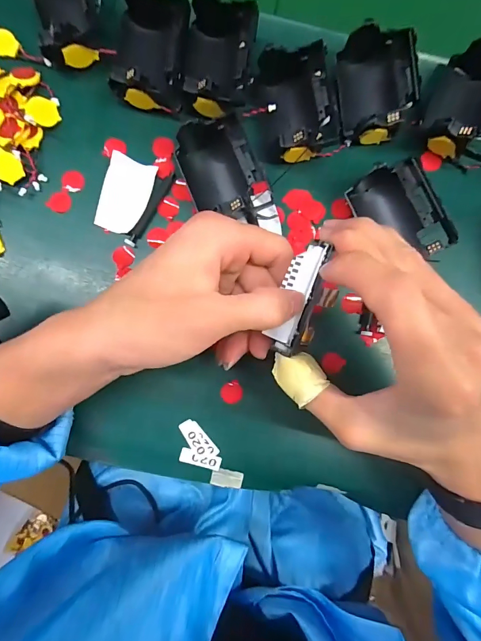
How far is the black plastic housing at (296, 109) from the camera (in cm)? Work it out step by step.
Endpoints: (281, 47), (301, 162)
Physical span: about 8.5 cm
Apparent span = sqrt((301 - 281)^2 + (162 - 47)^2) = 117 px
Focal length: about 360 px
Depth = focal length * physical span / apparent span = 360 * 8.5 / 117 = 26.2 cm
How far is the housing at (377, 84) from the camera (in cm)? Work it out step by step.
Endpoints: (373, 21), (373, 145)
Physical span: about 9.1 cm
Apparent span = 145 - 21 = 124 px
Depth = focal length * physical span / apparent span = 360 * 9.1 / 124 = 26.4 cm
